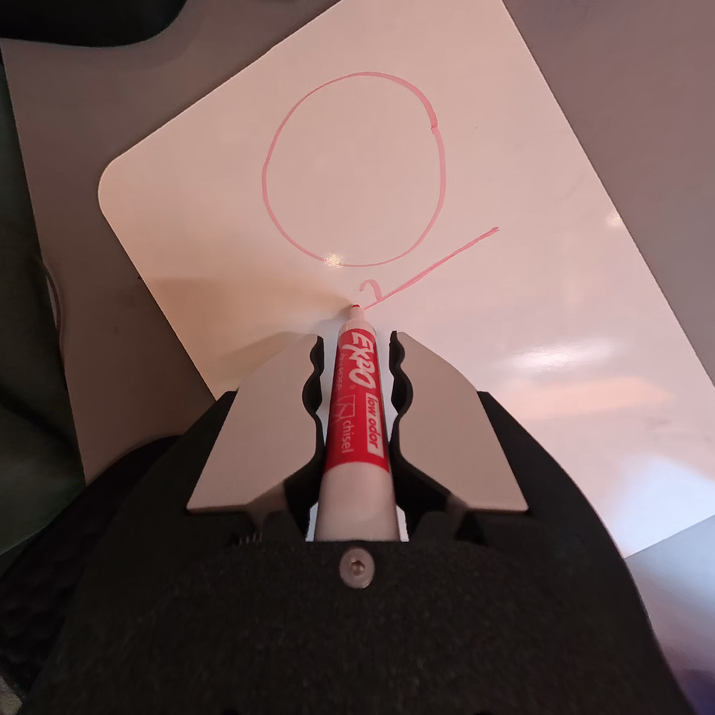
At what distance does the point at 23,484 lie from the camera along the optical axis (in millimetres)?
161

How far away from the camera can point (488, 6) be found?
149 mm

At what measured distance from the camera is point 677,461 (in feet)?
0.513

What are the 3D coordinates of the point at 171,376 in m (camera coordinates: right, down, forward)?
(-0.105, 0.011, 0.170)

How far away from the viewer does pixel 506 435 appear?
78 millimetres

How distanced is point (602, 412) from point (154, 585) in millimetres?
195

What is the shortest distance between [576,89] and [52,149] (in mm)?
279

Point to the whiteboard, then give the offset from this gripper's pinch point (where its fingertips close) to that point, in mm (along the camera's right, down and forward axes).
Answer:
(542, 309), offset (96, -17, 12)

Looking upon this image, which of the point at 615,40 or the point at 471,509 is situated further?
the point at 615,40

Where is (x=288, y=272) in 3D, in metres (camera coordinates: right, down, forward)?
(-0.037, -0.046, 0.162)

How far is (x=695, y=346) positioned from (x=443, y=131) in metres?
0.170

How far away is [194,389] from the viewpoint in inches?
6.69

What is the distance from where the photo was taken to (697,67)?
14.6 cm

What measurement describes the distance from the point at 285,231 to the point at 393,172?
6.4 centimetres

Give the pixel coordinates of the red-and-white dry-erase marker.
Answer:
(358,406)

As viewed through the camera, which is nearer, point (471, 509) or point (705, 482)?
point (471, 509)

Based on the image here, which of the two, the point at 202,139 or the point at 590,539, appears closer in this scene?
the point at 590,539

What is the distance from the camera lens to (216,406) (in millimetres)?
88

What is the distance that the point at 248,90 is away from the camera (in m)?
0.158

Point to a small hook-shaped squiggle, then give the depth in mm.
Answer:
(378, 291), 160 mm
